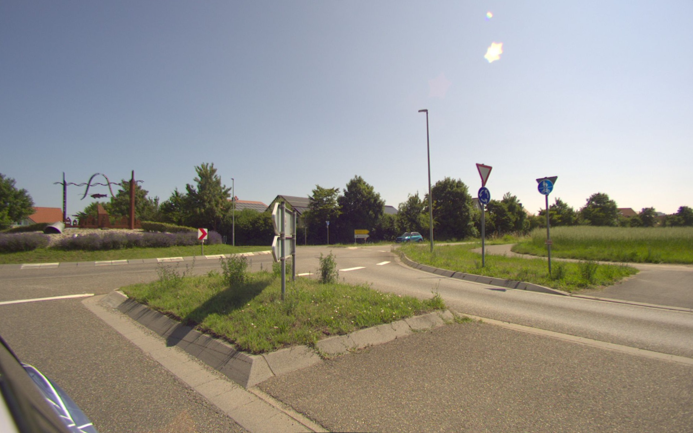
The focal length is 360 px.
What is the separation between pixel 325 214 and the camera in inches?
1779

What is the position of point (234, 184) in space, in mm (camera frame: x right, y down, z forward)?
(-12514, -3532, 42429)

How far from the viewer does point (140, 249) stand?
17.2 m

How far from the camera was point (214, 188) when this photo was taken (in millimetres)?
47658

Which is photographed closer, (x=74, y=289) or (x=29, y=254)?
(x=74, y=289)

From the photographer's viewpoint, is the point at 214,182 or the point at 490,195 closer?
the point at 490,195

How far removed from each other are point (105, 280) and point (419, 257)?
40.3ft

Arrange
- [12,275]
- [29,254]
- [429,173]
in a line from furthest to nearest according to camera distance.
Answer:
[429,173] → [29,254] → [12,275]

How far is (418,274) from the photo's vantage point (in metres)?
11.7

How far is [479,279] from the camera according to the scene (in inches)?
407

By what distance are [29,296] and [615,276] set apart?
14.4 metres

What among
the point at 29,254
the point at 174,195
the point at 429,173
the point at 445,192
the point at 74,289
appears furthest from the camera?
the point at 445,192

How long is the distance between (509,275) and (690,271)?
287 inches

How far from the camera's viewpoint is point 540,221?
262 ft

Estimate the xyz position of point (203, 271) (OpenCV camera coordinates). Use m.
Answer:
(-4.36, 1.72, 11.44)

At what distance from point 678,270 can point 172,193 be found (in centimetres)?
5116

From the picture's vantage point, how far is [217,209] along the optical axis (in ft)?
153

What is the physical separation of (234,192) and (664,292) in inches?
1561

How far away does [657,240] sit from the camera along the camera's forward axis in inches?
671

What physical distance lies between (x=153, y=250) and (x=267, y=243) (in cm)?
3052

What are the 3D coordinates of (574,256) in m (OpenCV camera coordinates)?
(11.94, 2.03, 18.41)

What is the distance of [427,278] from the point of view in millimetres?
10810

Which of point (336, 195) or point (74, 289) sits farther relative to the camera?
point (336, 195)
